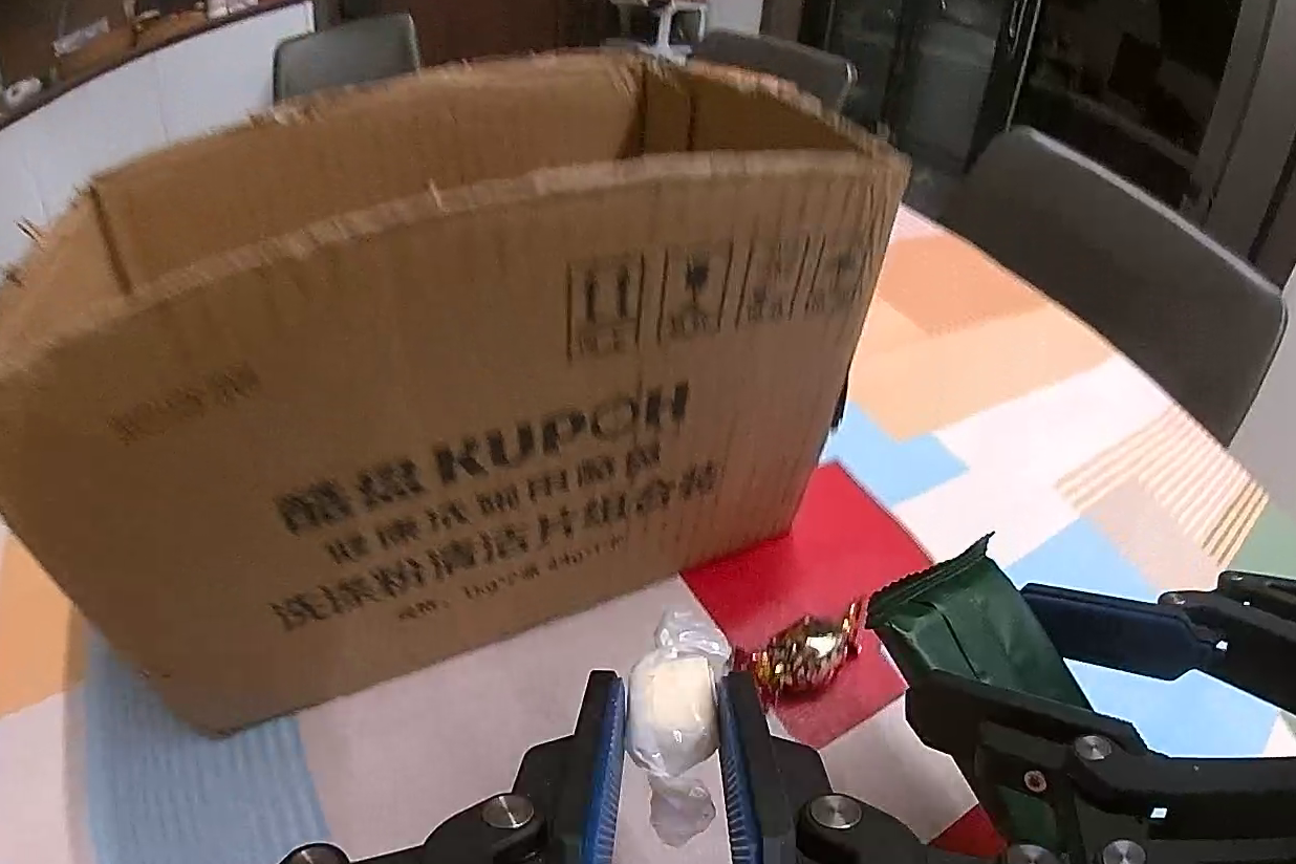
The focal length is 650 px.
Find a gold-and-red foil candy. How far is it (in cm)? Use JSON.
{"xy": [805, 652], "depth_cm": 20.1}
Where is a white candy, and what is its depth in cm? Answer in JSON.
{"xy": [671, 708], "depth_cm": 11.8}
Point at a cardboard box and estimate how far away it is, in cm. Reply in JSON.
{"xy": [427, 403], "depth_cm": 12.5}
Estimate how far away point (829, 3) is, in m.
1.343
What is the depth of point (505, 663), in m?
0.206
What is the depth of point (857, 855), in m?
0.068
